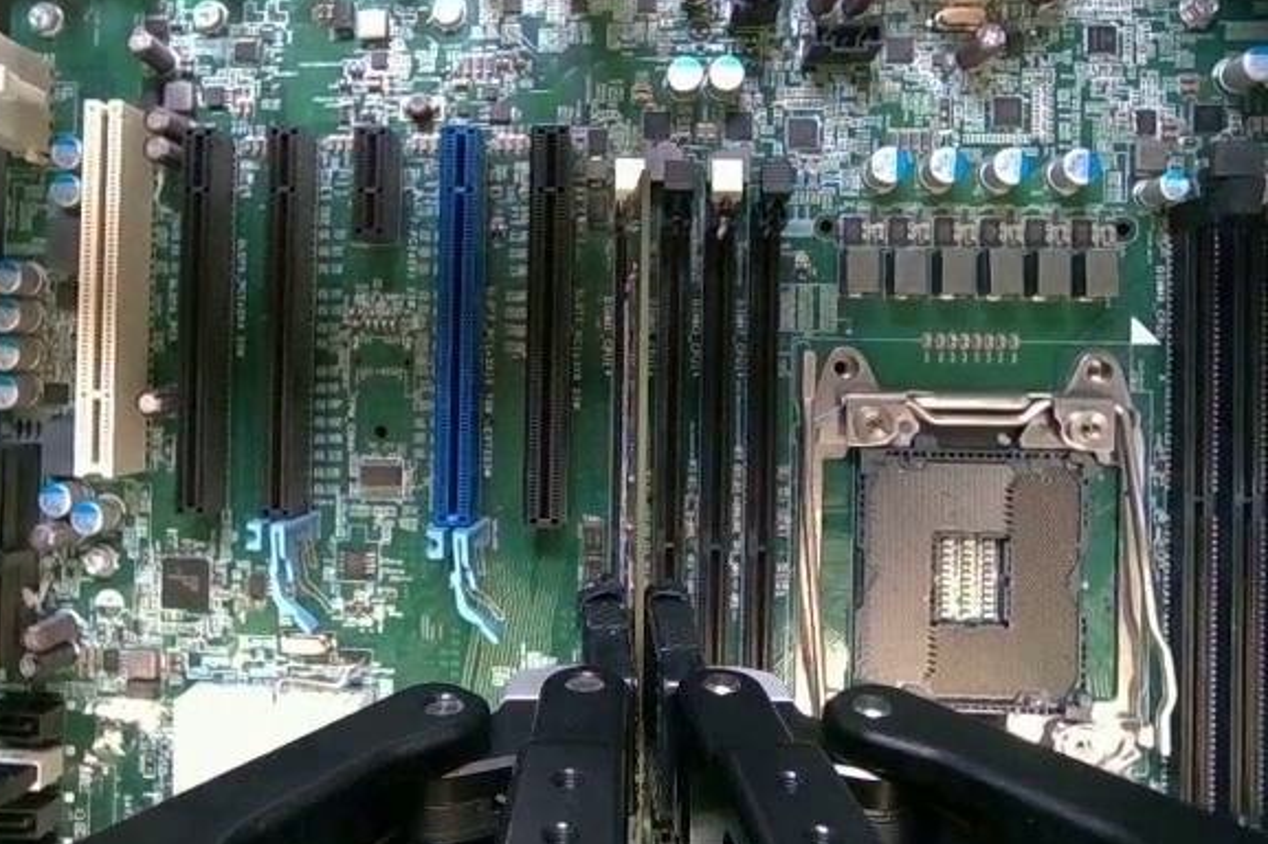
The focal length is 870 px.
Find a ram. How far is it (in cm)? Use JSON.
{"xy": [634, 385], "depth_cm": 19.4}
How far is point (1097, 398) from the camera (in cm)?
19.0
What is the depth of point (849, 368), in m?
0.196
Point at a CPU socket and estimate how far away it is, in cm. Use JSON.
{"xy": [961, 561], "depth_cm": 19.3}
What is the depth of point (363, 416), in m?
0.205
